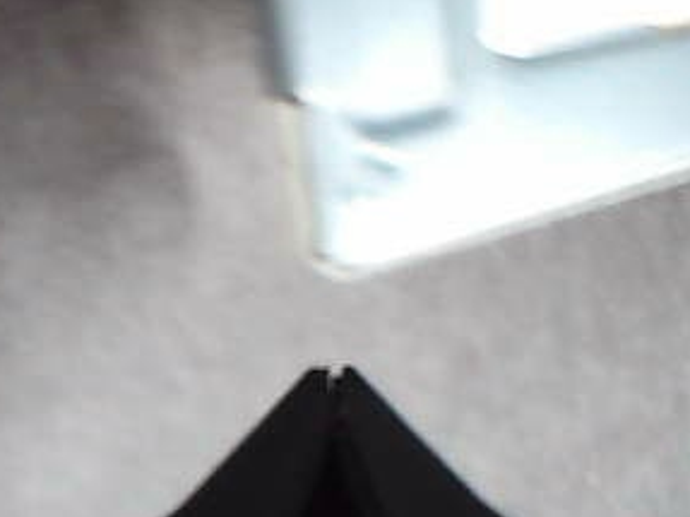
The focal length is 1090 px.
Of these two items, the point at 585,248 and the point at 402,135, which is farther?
the point at 585,248

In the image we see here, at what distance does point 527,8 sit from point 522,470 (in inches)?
4.57

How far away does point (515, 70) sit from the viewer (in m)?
0.132

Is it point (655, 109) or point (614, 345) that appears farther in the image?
point (614, 345)

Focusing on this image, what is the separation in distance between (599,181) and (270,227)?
0.054 metres

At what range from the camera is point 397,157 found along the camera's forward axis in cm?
12.1

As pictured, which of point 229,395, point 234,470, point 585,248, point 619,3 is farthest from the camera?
point 585,248

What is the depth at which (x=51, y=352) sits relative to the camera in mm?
153

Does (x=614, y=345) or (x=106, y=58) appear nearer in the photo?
(x=106, y=58)

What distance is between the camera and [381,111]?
4.66 inches

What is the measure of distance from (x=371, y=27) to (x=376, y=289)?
79 mm

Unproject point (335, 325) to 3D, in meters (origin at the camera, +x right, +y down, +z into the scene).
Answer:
(-0.002, 0.011, 0.184)

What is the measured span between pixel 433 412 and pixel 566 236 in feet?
0.149

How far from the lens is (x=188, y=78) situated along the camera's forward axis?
158mm

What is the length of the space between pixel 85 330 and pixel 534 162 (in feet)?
0.221

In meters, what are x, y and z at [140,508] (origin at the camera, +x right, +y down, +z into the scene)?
(-0.031, 0.037, 0.166)

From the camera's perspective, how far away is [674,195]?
0.239 m

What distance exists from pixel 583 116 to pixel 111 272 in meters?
0.069

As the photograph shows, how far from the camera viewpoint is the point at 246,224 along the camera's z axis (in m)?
0.169

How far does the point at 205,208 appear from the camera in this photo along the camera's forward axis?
0.538ft

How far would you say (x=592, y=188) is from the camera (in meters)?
0.141

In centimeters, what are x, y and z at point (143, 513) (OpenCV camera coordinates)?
(-3.0, 3.8, 16.7)

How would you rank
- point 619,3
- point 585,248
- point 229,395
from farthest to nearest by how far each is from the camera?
1. point 585,248
2. point 229,395
3. point 619,3
